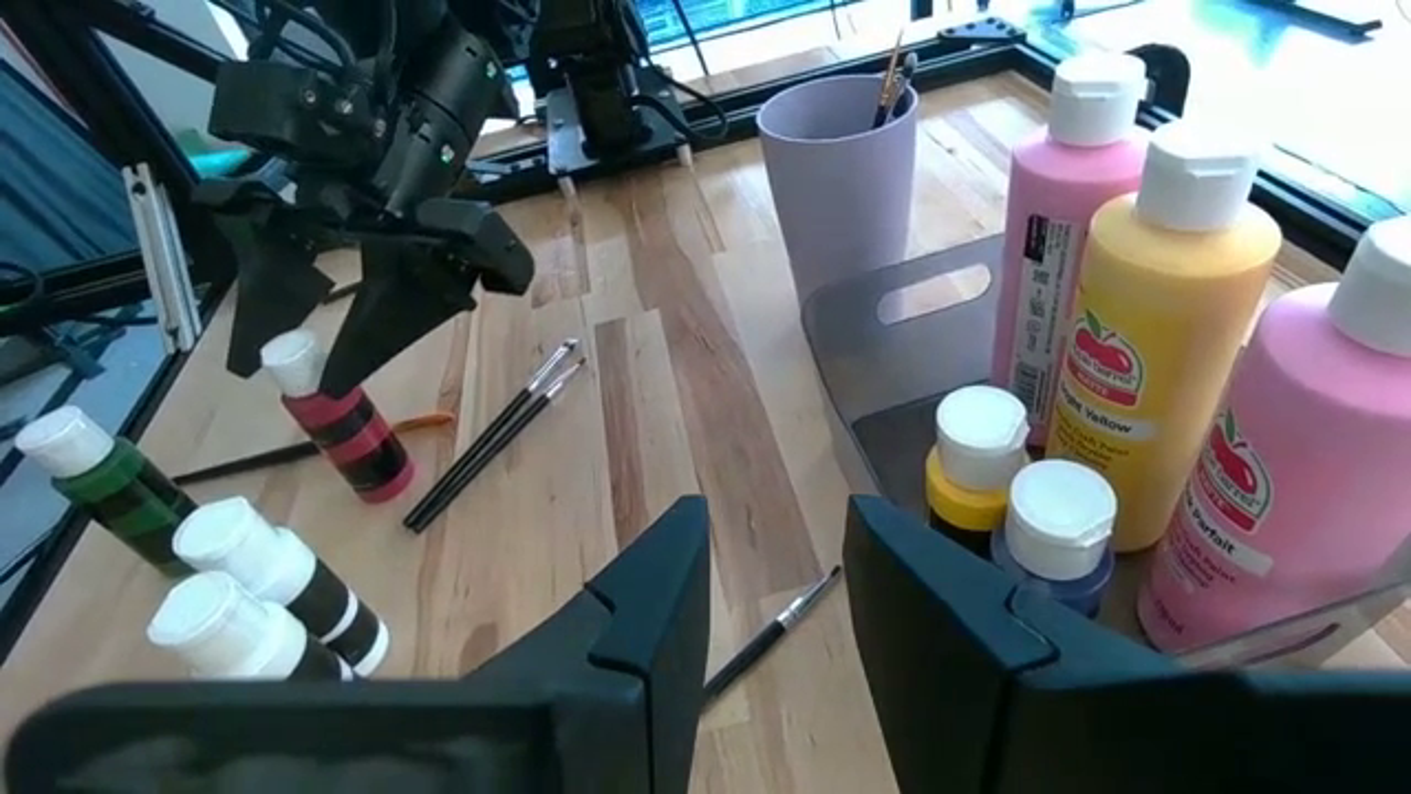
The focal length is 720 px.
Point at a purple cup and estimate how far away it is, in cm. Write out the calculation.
Pixel: (841, 164)
Edge pixels: (775, 199), (913, 167)
Size in the image = √((913 - 775)² + (199 - 167)²) = 142 px
Real size ≈ 7.0 cm
Depth = focal length · real size / size in the image = 720 · 7.0 / 142 = 35.5 cm
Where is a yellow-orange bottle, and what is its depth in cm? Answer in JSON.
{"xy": [1182, 241], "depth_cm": 20.0}
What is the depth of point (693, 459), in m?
0.370
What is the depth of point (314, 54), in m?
0.319
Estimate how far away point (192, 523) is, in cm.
25.4
